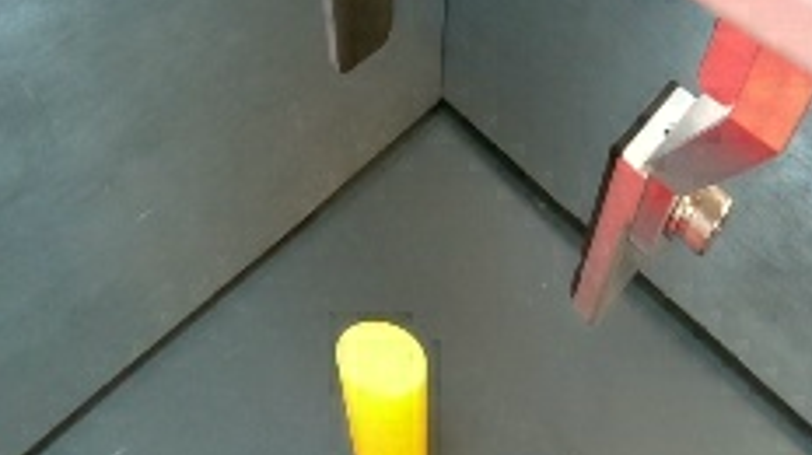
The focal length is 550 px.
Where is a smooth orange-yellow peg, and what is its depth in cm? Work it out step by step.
Location: (383, 369)
Edge pixels: (348, 418), (425, 418)
Apparent size = 425 - 348 = 77 px
Actual size ≈ 3.1 cm
Depth = focal length × actual size / apparent size = 550 × 3.1 / 77 = 22.1 cm
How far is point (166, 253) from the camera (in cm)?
31.5
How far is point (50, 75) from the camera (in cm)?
28.2
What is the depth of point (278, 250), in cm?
35.5
